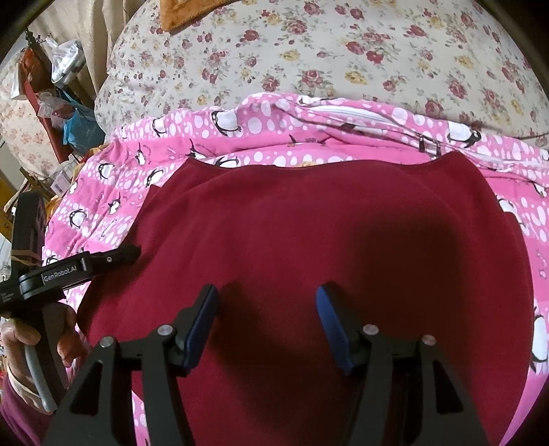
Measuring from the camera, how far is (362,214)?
0.13m

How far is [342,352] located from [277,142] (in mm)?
252

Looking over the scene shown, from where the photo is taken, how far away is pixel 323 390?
83 mm

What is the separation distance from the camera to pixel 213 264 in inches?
5.67

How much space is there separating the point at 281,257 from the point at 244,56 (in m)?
0.31

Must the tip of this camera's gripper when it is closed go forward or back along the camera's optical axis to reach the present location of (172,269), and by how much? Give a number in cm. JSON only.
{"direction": "forward", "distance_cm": 2.4}

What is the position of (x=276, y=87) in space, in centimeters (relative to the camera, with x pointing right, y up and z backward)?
(1.5, 20.1, -23.7)

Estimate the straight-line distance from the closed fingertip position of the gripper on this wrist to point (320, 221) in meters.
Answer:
0.06

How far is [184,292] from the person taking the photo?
0.14 m

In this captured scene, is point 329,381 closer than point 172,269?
Yes

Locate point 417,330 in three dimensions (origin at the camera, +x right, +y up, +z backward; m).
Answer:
(0.085, -0.054, -0.085)

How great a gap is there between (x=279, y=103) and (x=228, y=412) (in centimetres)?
29.7

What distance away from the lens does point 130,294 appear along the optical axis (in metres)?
0.15

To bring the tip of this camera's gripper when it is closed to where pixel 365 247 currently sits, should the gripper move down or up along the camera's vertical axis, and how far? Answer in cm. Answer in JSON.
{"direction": "up", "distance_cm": 2.8}

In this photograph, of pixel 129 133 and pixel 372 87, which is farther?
pixel 129 133

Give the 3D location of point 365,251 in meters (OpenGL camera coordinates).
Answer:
(0.063, -0.011, -0.120)

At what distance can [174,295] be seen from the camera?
5.46 inches

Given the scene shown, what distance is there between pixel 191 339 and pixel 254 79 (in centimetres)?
32.3

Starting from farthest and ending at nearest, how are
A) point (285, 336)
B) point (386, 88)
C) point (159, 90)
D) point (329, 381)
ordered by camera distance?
1. point (159, 90)
2. point (386, 88)
3. point (285, 336)
4. point (329, 381)

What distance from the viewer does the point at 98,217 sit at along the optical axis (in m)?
0.37

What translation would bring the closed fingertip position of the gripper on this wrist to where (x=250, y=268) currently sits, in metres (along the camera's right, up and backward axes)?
(-0.010, 0.014, -0.006)

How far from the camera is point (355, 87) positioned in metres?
0.19

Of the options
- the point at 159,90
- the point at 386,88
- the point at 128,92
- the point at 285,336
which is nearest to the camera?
the point at 285,336

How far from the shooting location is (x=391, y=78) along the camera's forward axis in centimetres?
16.3

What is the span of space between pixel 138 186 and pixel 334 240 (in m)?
0.43
